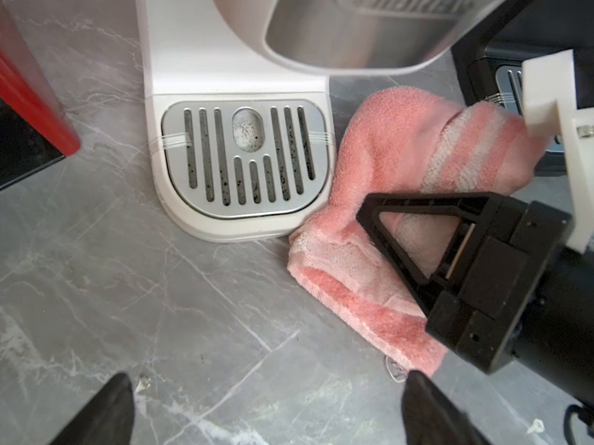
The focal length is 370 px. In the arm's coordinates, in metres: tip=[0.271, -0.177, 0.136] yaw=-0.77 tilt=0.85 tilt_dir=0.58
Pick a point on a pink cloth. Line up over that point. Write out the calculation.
Pink cloth: pixel (419, 144)
Where the gripper would land: (218, 356)
Offset right in the image ≈ 0.106 m
Offset up in the image ≈ 0.109 m
Image right, in the arm's axes = (cos(yaw), sin(yaw)) = (cos(-0.77), sin(-0.77)) = (0.718, -0.696)
Image up, in the arm's axes = (-sin(yaw), cos(yaw)) = (0.696, 0.718)
Move = offset right × image right + offset up × image up = 0.106 × (0.718, -0.696) + 0.109 × (0.696, 0.718) = (0.152, 0.004) m
New position = tip + move = (0.271, -0.177) + (0.152, 0.004) = (0.423, -0.173) m
Distance to move = √(0.152² + 0.004²) = 0.152 m
Lined up already (within 0.02 m)? 0.152 ≥ 0.02, so no
